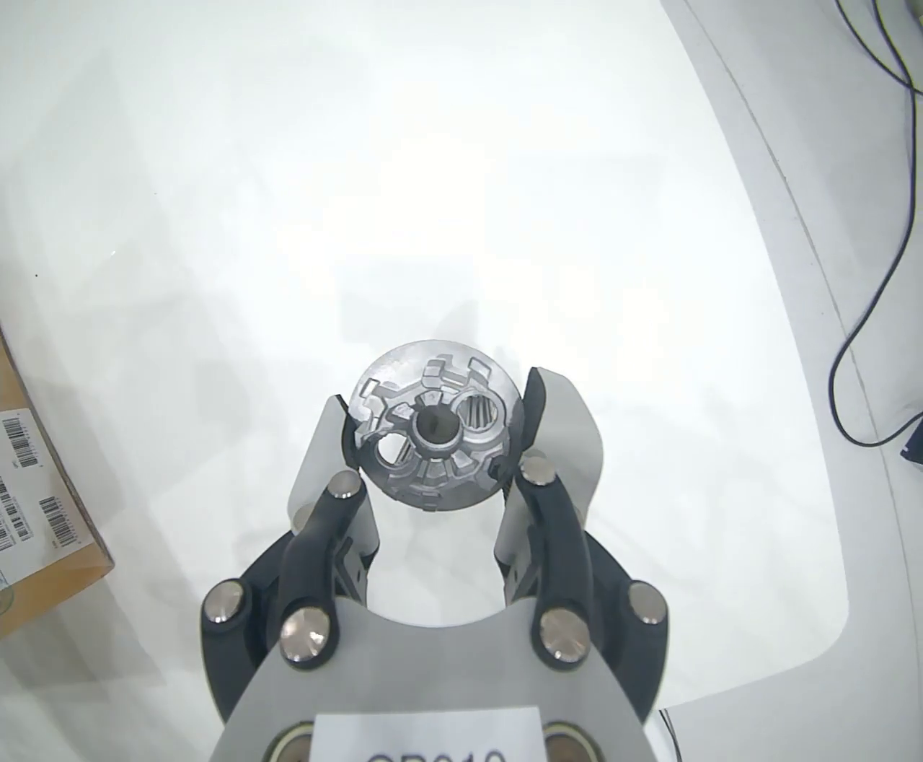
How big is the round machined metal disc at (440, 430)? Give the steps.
Physical span ≈ 5.2 cm
Endpoints: (422, 341), (456, 509)
Span in the image = √((456 − 422)² + (509 − 341)²) = 171 px
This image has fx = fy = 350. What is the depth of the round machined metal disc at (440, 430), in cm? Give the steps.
Depth = focal length × physical span ÷ span in the image = 350 × 5.2 ÷ 171 = 10.6 cm
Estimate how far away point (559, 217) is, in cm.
15.4
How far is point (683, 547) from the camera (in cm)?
17.0
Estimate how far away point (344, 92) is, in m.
0.158
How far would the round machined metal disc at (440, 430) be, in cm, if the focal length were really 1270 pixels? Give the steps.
Depth = focal length × physical span ÷ span in the image = 1270 × 5.2 ÷ 171 = 38.6 cm
